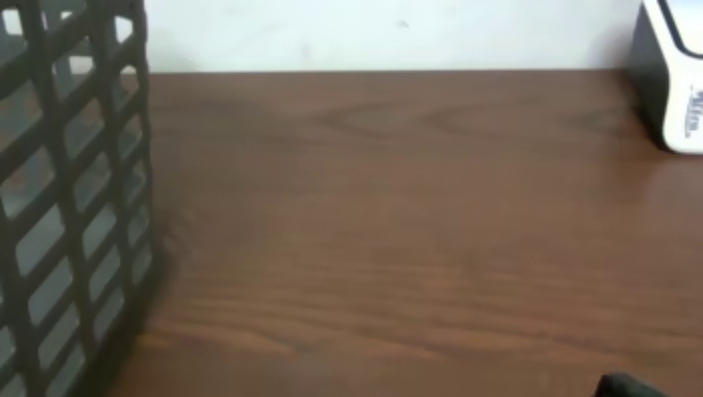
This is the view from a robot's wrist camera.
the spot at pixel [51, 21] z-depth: 19.3cm
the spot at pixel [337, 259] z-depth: 38.1cm
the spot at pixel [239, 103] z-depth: 55.1cm
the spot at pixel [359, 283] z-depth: 36.5cm
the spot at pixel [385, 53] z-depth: 59.6cm
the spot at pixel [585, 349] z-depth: 33.1cm
